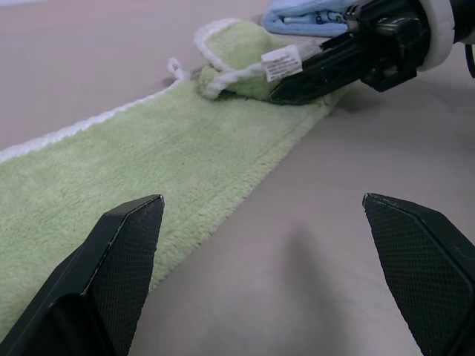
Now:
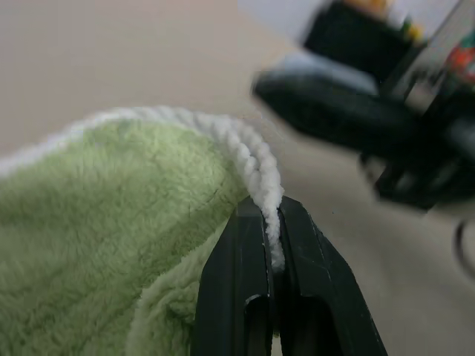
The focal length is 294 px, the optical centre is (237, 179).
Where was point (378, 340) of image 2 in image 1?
on the gripper
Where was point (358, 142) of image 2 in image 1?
moved
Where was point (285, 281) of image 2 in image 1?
on the gripper
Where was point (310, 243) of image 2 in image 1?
on the gripper
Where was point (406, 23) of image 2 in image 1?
out of view
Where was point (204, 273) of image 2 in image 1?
on the gripper
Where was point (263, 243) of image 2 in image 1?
on the gripper
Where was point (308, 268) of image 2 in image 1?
on the gripper
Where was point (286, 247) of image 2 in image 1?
on the gripper
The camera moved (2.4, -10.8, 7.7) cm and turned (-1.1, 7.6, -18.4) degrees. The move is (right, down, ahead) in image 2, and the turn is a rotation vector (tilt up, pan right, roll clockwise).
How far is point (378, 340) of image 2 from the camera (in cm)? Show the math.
In image 1: it moves with the camera, so can't triangulate
Estimated depth ≈ 5.5 cm
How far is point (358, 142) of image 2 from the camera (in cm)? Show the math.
In image 1: it moved, so can't triangulate
Estimated depth ≈ 12.9 cm
